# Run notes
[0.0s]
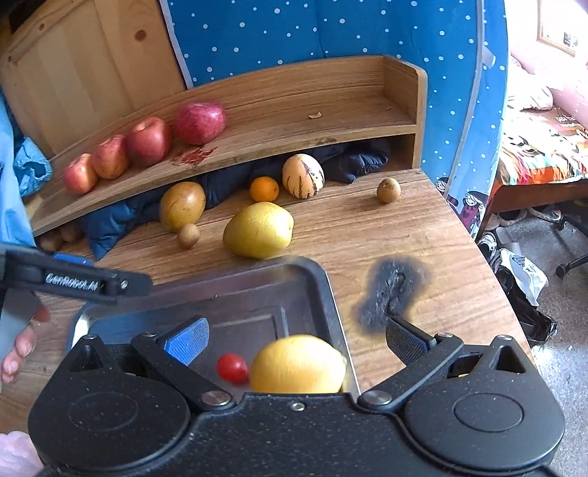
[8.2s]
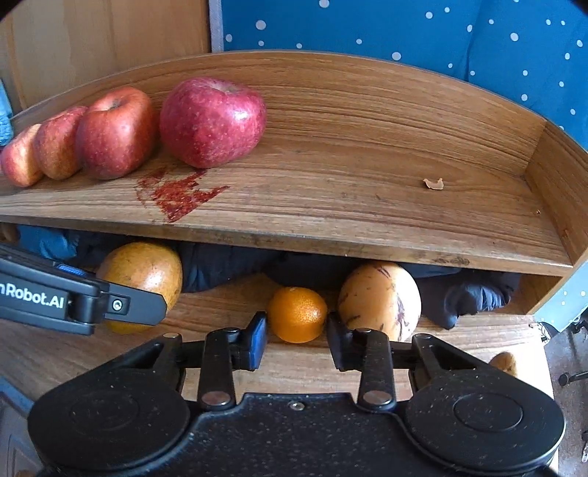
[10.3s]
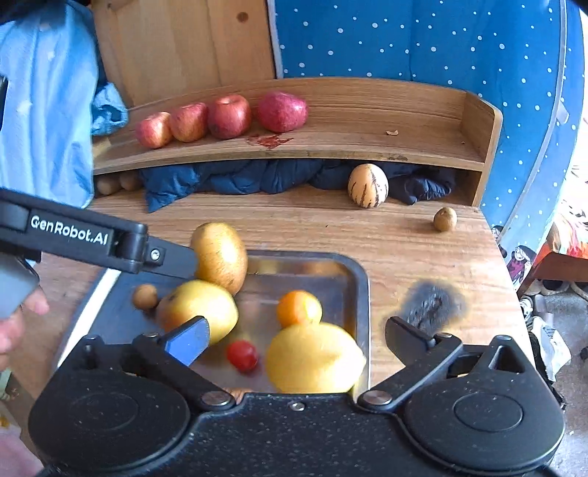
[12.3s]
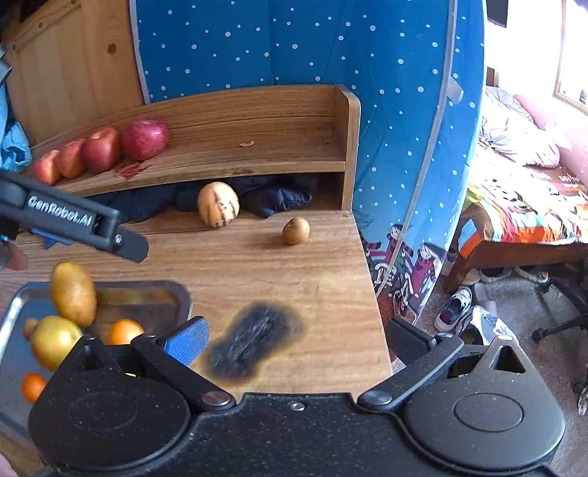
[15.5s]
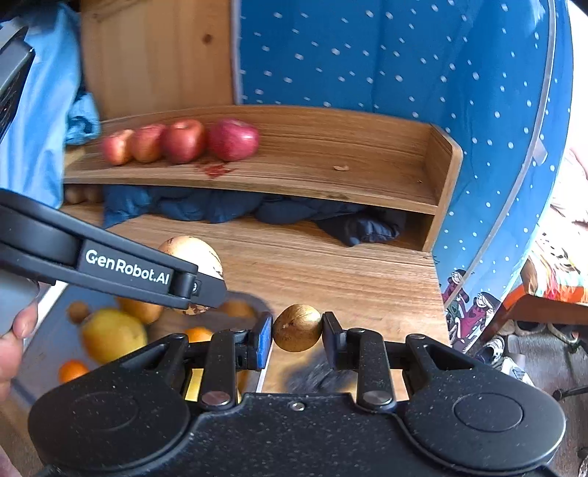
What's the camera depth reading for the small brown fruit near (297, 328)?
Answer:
approximately 13.1 cm
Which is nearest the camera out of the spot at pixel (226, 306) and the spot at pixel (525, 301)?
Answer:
the spot at pixel (226, 306)
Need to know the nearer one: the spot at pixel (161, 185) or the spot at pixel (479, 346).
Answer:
the spot at pixel (161, 185)
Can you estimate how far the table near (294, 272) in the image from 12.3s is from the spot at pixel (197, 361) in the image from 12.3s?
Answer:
approximately 12.4 cm
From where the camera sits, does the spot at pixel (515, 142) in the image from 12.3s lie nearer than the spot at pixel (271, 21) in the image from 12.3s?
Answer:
no
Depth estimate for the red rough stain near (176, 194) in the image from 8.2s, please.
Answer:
approximately 15.2 cm
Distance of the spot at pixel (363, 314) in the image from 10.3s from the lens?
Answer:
approximately 21.3 cm
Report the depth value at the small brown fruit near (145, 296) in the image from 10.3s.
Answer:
approximately 23.6 cm
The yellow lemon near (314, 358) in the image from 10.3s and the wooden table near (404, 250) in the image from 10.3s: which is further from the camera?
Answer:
the wooden table
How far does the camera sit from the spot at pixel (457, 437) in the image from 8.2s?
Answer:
approximately 3.8 cm
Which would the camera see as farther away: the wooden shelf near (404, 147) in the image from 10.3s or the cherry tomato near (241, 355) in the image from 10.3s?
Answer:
the wooden shelf
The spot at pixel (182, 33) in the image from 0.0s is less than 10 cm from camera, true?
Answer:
no
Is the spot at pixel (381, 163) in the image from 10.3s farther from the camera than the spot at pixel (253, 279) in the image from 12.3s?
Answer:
yes
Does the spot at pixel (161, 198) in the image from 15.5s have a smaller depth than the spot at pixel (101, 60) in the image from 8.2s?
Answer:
no
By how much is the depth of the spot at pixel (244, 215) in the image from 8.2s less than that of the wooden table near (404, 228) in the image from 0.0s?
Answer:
13.4 cm
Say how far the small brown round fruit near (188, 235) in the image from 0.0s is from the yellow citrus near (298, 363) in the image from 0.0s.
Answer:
approximately 20.7 cm
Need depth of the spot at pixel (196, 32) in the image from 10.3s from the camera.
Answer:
approximately 30.7 cm
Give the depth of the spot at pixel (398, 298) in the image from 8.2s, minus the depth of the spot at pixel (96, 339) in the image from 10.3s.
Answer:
6.1 cm
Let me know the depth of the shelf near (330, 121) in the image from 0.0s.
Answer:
approximately 31.3 cm
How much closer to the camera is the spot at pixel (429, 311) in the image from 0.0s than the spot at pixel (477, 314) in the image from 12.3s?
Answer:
66.7 cm
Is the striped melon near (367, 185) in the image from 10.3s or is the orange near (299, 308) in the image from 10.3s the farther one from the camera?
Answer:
the striped melon
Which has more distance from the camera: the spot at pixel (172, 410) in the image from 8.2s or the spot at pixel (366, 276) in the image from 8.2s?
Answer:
the spot at pixel (366, 276) in the image from 8.2s
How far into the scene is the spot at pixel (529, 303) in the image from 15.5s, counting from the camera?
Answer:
approximately 73.7 cm
